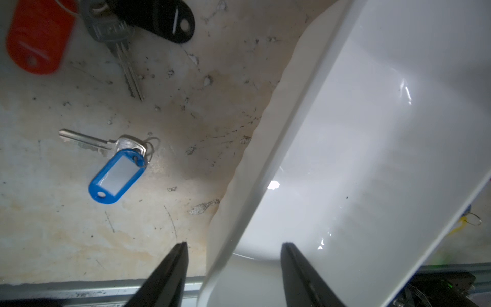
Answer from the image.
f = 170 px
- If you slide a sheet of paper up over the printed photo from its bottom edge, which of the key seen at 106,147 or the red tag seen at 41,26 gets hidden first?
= the key
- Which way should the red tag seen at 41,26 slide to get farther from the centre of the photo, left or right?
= left
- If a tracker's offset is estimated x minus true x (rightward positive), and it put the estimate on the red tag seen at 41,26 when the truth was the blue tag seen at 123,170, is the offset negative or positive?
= negative
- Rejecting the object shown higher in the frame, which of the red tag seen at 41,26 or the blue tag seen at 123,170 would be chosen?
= the blue tag
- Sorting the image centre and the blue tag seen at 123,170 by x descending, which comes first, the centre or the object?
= the centre
